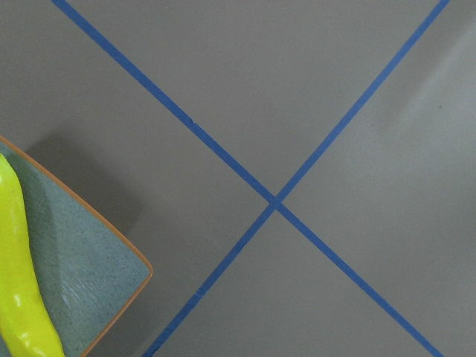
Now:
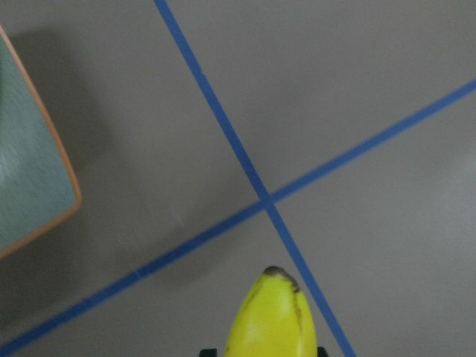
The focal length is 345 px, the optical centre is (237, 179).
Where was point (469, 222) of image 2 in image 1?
[422, 162]
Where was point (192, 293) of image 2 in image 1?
[243, 292]
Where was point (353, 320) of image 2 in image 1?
[361, 263]
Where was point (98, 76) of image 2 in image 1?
[105, 153]
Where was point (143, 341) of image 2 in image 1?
[221, 339]
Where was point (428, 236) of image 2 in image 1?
[396, 184]
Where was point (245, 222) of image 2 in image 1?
[264, 225]
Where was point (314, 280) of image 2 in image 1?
[327, 247]
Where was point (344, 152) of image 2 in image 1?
[320, 142]
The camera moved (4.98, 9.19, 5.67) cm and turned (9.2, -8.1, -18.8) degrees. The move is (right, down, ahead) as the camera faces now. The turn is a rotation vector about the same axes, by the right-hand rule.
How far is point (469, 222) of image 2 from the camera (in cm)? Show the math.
In image 1: (422, 162)
Lens distortion: small
Corrected for the turn = (422, 162) rotated by (-9.2, 8.1, 18.8) degrees = (480, 294)
Shift in y = 294 - 222 = 72 px
Pixels from centre = 294 - 179 = 115 px
Depth = (focal length * move down - pixels from centre * move ahead) / shift = (345 * 9.19 - 115 * 5.67) / 72 = (3170.55 - 652.05) / 72 = 2518.5 / 72 = 35.0 cm
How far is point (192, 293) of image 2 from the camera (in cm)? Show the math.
In image 1: (243, 292)
Lens distortion: small
Corrected for the turn = (243, 292) rotated by (-9.2, 8.1, 18.8) degrees = (244, 361)
Shift in y = 361 - 293 = 68 px
Pixels from centre = 361 - 179 = 182 px
Depth = (focal length * move down - pixels from centre * move ahead) / shift = (345 * 9.19 - 182 * 5.67) / 68 = (3170.55 - 1031.94) / 68 = 2138.61 / 68 = 31.5 cm
